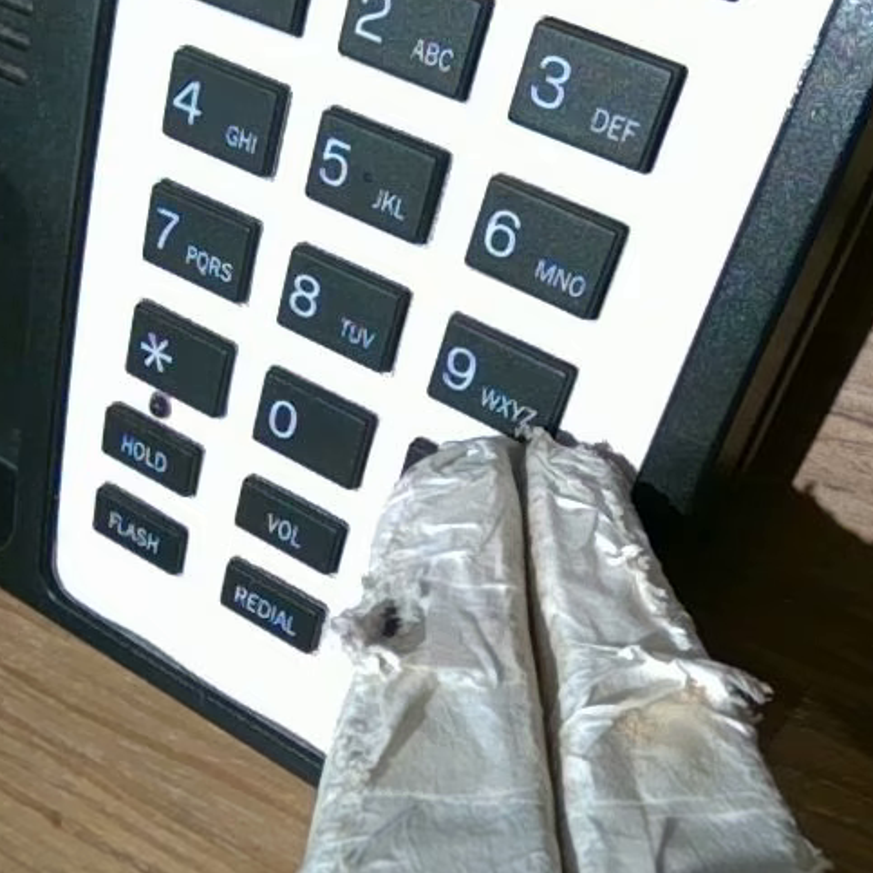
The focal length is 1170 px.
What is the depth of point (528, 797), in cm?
8.2
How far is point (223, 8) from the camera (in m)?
0.125
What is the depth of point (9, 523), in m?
0.167
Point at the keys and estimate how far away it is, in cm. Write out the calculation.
Pixel: (337, 281)
Opposite edges: (285, 283), (400, 333)
Size in the image = √((400 - 285)² + (333 - 283)²) = 125 px
Actual size ≈ 1.5 cm
Distance = focal length · actual size / size in the image = 1170 · 1.5 / 125 = 14.0 cm
